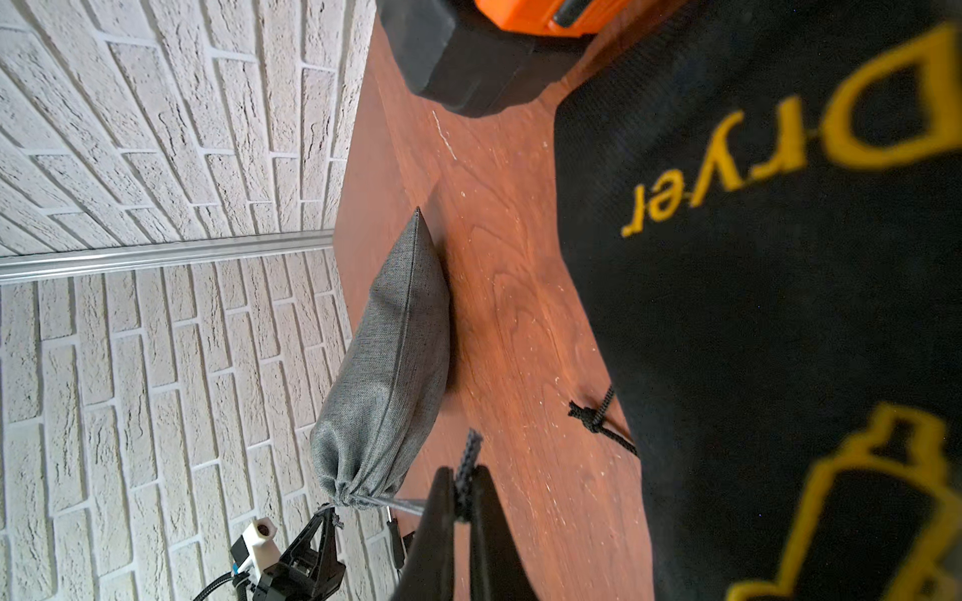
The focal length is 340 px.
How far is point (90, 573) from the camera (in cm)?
55.7
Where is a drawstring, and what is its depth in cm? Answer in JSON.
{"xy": [592, 416], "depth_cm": 16.9}
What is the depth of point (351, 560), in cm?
72.3
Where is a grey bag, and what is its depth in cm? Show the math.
Location: (379, 411)
Edges: (341, 505), (439, 263)
Size in pixels = √((439 − 341)² + (505 − 263)²) = 261 px
Actual size ≈ 19.9 cm
Depth = focal length × actual size ÷ size in pixels = 340 × 19.9 ÷ 261 = 25.9 cm
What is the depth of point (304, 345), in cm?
78.4
